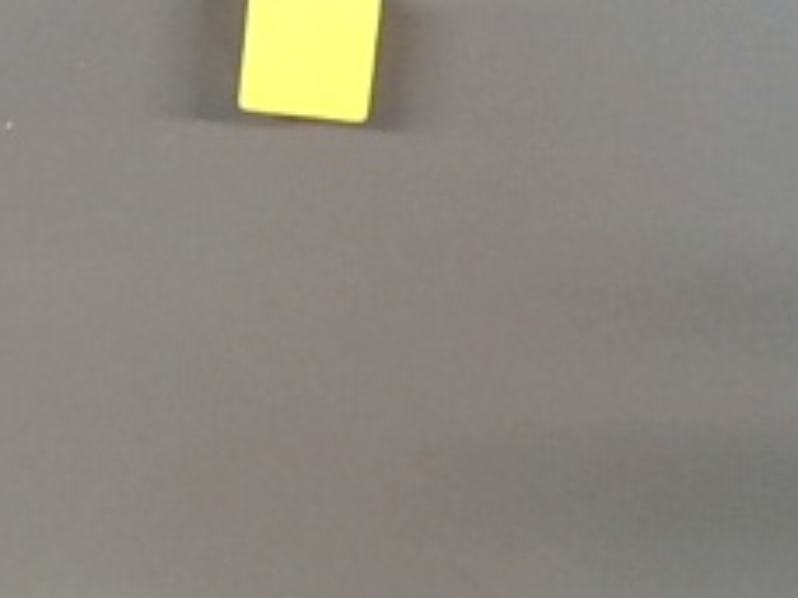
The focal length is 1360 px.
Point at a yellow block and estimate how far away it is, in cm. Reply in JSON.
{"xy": [309, 33], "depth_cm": 50.7}
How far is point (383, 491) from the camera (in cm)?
60.1
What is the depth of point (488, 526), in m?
0.60
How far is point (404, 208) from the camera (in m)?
0.57
